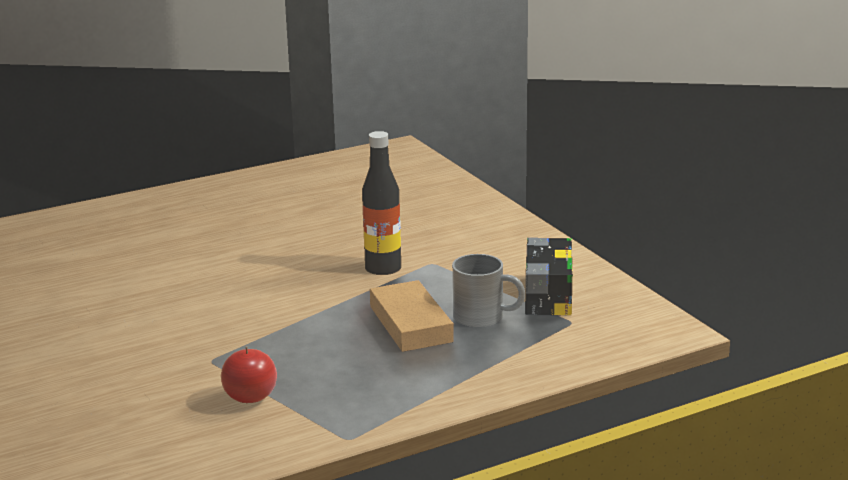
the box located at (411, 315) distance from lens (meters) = 2.0
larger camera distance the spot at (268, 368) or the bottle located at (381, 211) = bottle located at (381, 211)
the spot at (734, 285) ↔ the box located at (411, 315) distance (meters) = 1.9
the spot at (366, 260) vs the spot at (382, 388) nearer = spot at (382, 388)
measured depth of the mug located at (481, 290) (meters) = 2.1
